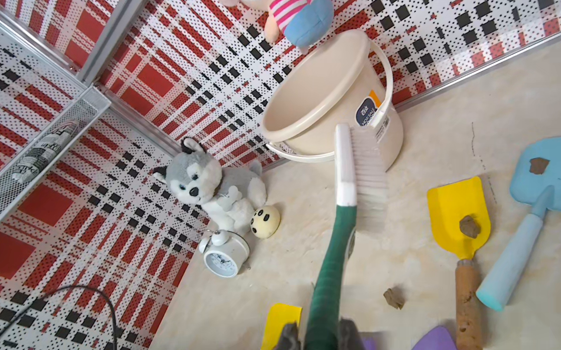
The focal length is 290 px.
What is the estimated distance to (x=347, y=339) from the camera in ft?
0.264

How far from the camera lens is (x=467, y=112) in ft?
1.431

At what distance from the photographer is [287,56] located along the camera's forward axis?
62.7cm

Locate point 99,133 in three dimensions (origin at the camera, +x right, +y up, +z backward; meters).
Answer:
(-0.464, 0.099, -0.827)

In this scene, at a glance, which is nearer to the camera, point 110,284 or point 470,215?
point 470,215

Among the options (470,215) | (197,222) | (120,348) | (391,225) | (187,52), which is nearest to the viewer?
(470,215)

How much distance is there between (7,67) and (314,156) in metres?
0.749

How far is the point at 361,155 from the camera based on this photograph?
0.180 m

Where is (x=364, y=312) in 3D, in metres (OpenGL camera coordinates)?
(0.111, -0.169, -0.370)

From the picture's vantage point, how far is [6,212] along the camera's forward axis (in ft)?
2.010

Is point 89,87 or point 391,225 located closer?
point 391,225

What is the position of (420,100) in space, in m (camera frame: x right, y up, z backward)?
(0.271, 0.134, -0.534)

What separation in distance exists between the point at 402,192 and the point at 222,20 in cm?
46.8

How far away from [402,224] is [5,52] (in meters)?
0.914

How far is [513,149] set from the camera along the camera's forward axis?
13.55 inches

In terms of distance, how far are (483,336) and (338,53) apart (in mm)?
427

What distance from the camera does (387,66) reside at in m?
0.434

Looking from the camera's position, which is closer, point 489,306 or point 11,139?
point 489,306

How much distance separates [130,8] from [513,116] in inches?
27.17

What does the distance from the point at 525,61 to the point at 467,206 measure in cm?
26.0

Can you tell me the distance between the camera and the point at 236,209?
682mm

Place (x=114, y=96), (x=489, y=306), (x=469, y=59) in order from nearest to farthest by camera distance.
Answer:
(x=489, y=306) → (x=469, y=59) → (x=114, y=96)

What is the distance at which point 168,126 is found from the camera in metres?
0.896
